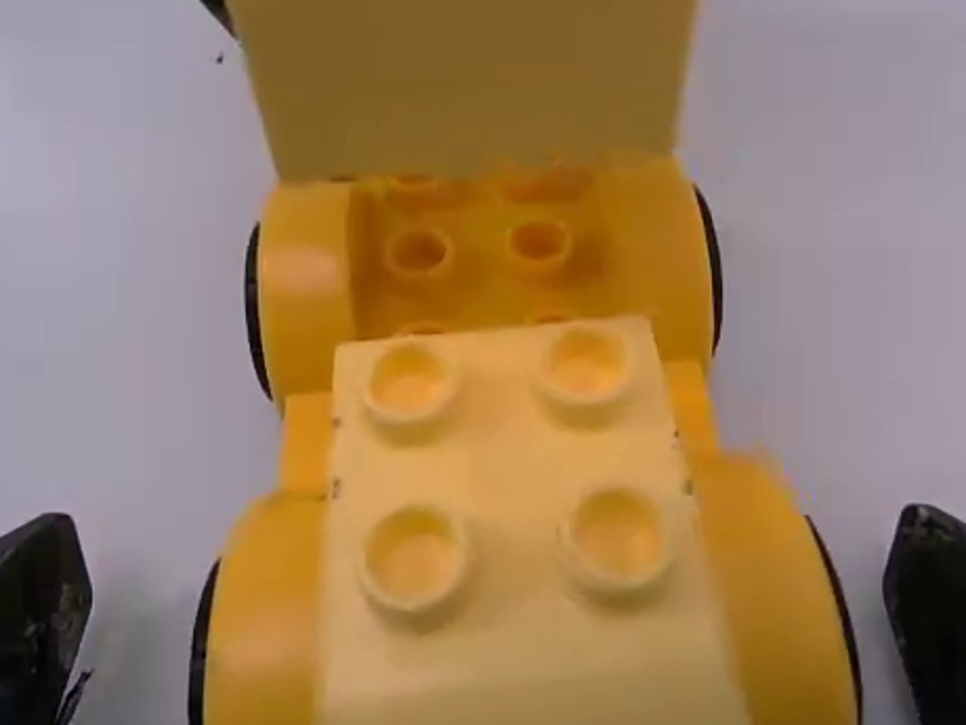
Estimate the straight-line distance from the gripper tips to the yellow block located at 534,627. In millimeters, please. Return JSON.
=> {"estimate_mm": 30}
